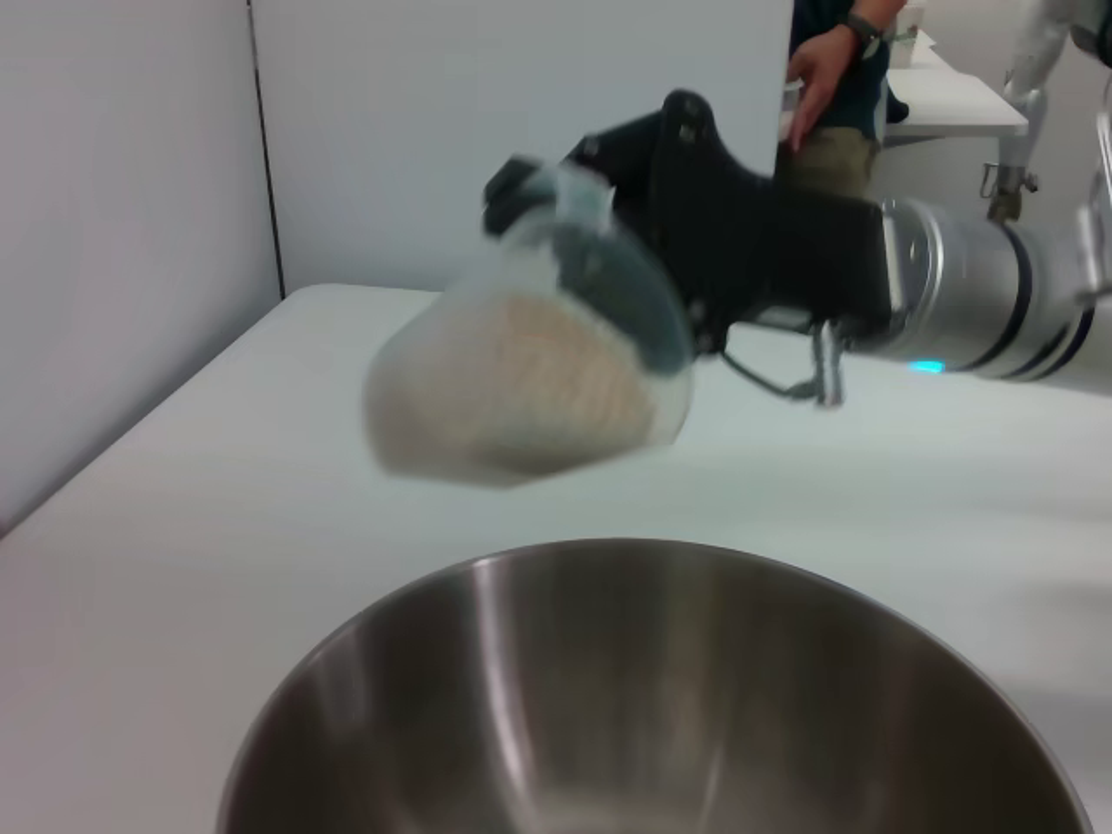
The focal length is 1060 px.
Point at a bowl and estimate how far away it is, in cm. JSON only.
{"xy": [574, 687], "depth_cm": 36.7}
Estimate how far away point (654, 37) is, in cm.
72.9
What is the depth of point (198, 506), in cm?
55.8
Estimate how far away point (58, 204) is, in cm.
57.2
